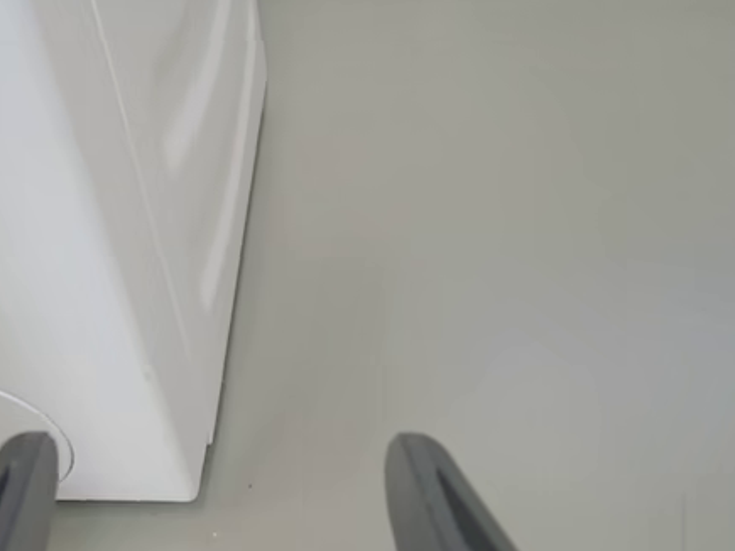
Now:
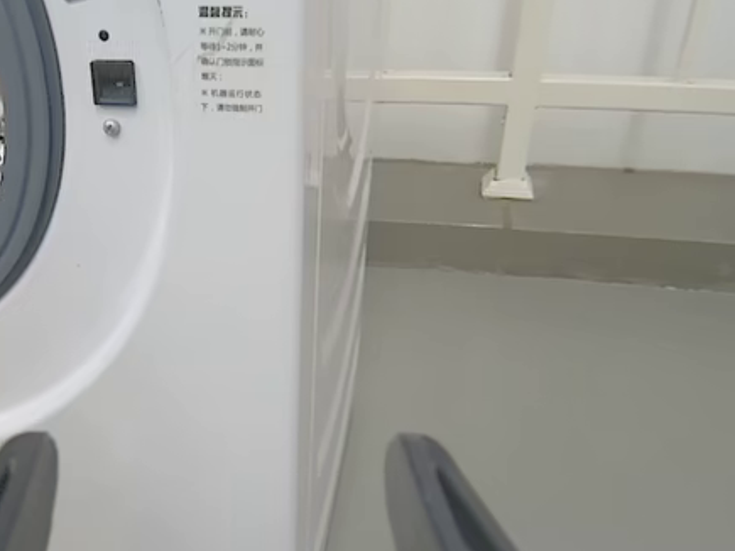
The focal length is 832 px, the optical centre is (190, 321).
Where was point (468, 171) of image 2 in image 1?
out of view
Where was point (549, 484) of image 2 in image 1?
[530, 155]
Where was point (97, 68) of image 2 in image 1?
out of view
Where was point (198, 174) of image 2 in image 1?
out of view
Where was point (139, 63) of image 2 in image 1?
out of view
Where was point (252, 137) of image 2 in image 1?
out of view
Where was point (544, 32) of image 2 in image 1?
out of view
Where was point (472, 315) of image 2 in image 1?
out of view
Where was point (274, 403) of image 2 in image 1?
out of view
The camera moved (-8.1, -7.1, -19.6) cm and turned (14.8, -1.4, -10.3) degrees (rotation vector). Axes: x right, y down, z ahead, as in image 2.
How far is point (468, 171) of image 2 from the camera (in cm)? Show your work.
In image 1: out of view, so can't triangulate
Depth by eye ≈ 117.3 cm
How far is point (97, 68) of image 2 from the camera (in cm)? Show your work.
In image 1: out of view, so can't triangulate
Depth by eye ≈ 37.8 cm
